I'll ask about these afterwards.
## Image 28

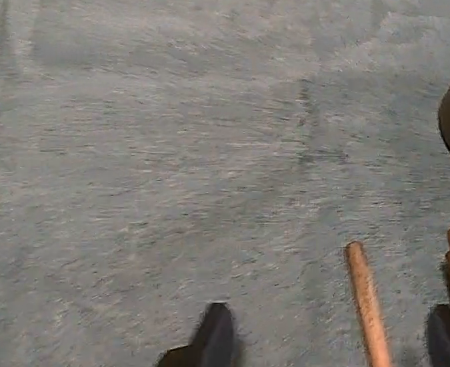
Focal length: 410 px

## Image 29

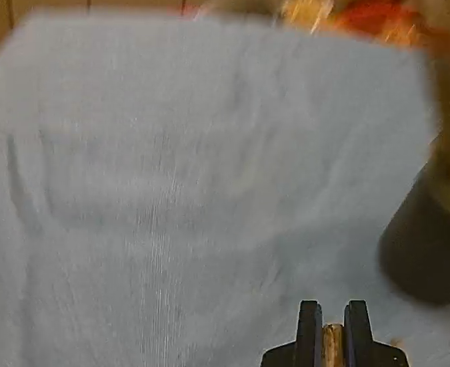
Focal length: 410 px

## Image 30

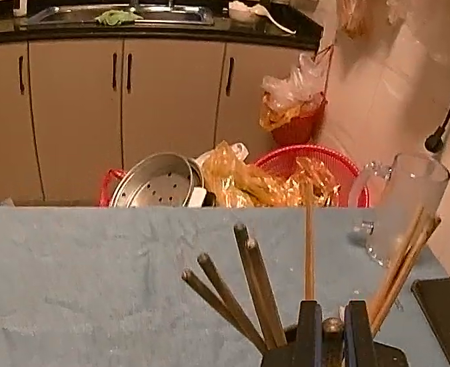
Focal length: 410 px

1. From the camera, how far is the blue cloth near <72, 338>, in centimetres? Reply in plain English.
Approximately 39 centimeters.
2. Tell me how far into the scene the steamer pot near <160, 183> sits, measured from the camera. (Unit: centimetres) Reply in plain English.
Close to 98 centimeters.
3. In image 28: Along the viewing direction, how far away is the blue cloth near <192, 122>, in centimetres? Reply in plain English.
19 centimeters.
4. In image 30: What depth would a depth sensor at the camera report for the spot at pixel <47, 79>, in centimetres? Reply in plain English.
Looks like 137 centimeters.
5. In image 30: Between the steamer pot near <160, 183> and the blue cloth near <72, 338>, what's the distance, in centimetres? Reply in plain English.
It comes to 60 centimeters.
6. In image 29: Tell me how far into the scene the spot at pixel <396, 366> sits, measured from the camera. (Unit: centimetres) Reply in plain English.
Maybe 8 centimeters.
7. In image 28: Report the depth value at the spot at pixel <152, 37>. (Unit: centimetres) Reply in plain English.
22 centimeters or so.
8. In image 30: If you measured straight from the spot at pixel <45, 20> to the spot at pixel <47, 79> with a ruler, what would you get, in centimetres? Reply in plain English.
About 25 centimeters apart.
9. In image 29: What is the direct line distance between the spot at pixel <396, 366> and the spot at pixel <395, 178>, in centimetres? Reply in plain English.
My estimate is 26 centimeters.
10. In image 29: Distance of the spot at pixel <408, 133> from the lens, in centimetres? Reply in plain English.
36 centimeters, roughly.
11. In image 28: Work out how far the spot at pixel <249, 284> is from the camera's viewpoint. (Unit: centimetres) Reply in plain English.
Close to 15 centimeters.
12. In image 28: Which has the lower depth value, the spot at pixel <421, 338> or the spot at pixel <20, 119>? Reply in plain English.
The spot at pixel <421, 338> is closer to the camera.
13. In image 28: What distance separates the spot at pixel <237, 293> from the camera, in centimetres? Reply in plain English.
Looks like 15 centimeters.
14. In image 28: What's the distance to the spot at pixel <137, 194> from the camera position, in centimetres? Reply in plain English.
Its depth is about 17 centimeters.
